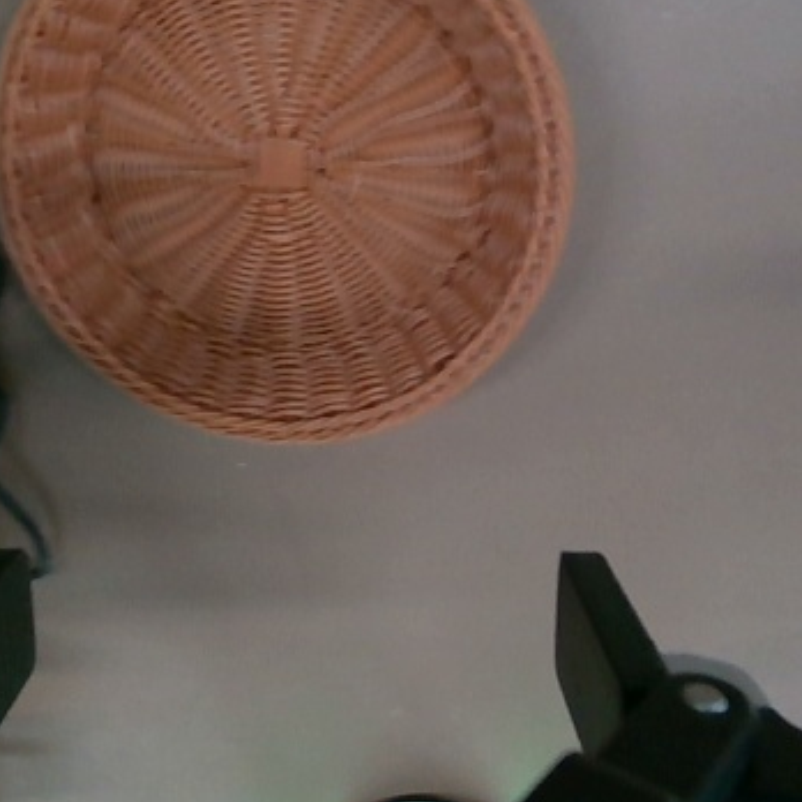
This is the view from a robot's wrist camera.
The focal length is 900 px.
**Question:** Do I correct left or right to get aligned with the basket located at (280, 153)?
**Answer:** left

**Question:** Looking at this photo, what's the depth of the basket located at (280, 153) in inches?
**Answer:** 19.0 in

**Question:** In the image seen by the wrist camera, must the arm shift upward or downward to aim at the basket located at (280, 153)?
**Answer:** up

